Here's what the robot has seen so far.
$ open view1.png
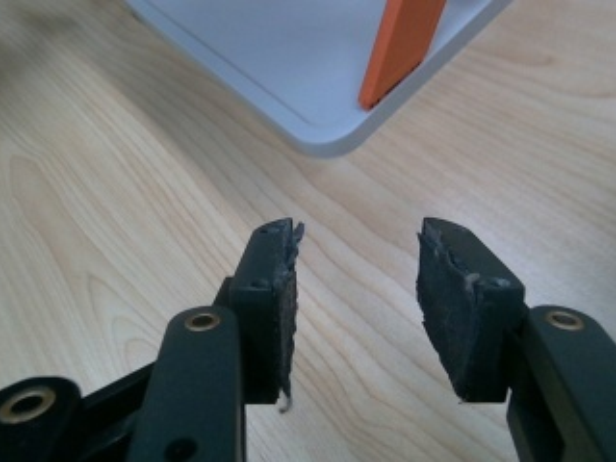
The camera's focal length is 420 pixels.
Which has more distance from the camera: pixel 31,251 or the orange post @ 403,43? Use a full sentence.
Out of the orange post @ 403,43 and pixel 31,251, the one further from the camera is pixel 31,251.
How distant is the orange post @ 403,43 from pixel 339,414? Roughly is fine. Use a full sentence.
A string stretched from pixel 339,414 to the orange post @ 403,43 would measure 15cm.
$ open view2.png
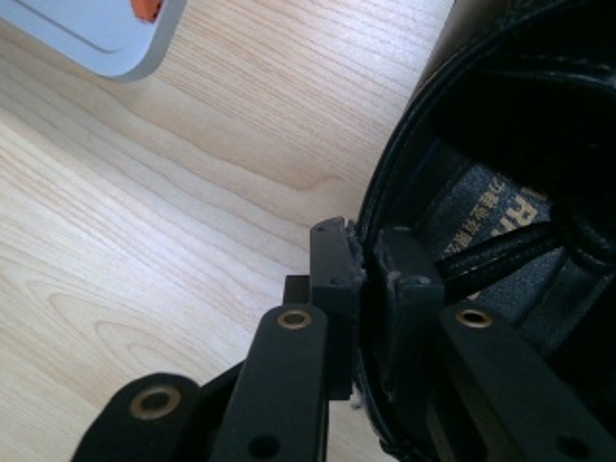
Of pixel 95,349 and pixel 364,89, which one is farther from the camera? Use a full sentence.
Looking at pixel 364,89 and pixel 95,349, the one further back is pixel 95,349.
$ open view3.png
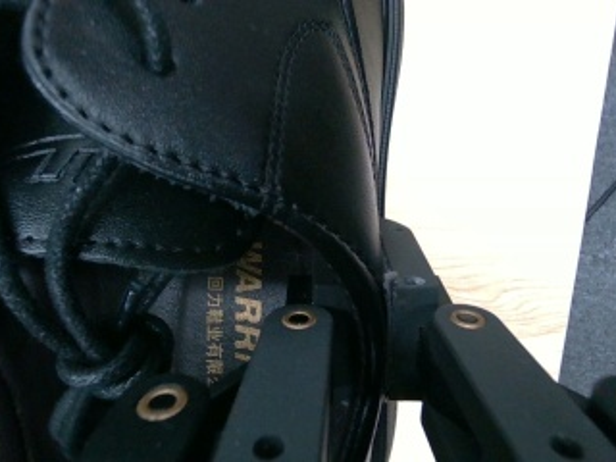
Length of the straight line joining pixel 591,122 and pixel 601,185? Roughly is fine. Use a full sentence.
The 3D distance between pixel 591,122 and pixel 601,185 comes to 82cm.
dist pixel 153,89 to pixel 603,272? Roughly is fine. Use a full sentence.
A straight line from pixel 153,89 to pixel 603,272 would be 117cm long.
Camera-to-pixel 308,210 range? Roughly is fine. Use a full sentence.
The distance from the camera to pixel 308,210 is 7cm.
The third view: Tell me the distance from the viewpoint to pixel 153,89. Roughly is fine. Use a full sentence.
The camera depth at pixel 153,89 is 6cm.
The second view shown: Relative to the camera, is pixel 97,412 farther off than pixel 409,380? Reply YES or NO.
YES
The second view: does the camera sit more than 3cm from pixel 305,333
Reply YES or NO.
YES
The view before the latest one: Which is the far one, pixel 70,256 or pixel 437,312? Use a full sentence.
Of the two, pixel 70,256 and pixel 437,312, the farther is pixel 70,256.
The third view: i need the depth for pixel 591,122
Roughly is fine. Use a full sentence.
Pixel 591,122 is at a depth of 29cm.
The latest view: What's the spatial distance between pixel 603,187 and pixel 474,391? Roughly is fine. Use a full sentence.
Taking depth into account, pixel 603,187 and pixel 474,391 are 112cm apart.
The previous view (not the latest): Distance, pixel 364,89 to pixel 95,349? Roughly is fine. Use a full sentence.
Measured point to point, pixel 364,89 and pixel 95,349 are 19cm apart.
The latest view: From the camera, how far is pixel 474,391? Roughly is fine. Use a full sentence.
The image puts pixel 474,391 at a depth of 6cm.
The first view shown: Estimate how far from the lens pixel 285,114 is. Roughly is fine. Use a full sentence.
Looking through the camera, pixel 285,114 is about 21cm away.
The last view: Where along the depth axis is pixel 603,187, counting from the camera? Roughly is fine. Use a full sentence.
Measured from the camera, pixel 603,187 is 95cm away.
